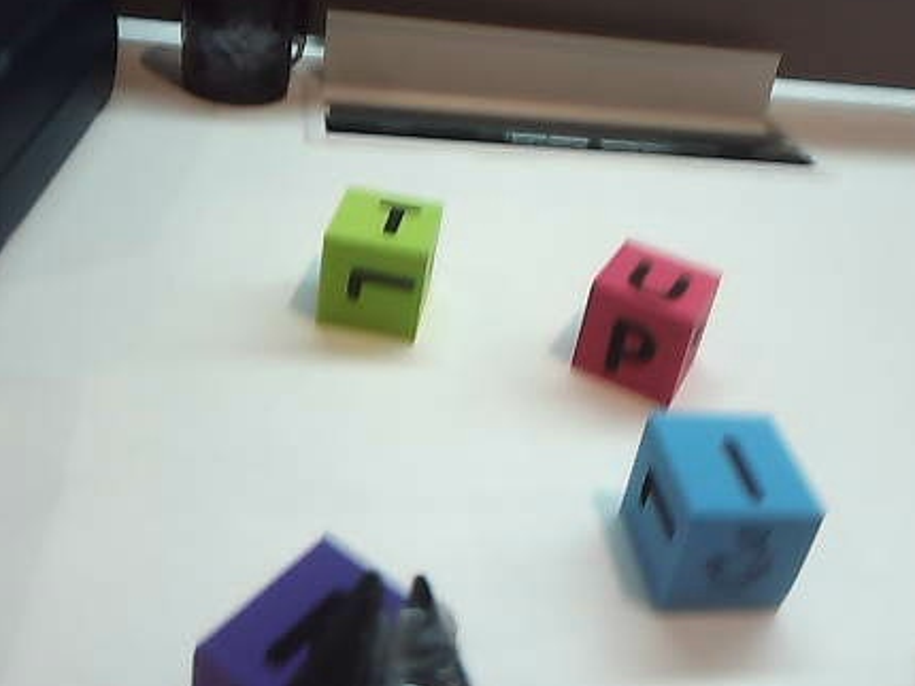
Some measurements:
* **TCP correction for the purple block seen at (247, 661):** left: 5.3 centimeters, down: 14.1 centimeters
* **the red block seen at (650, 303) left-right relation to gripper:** right
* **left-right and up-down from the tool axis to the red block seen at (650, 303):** right: 8.0 centimeters, down: 16.3 centimeters
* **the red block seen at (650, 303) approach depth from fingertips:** 30.1 centimeters
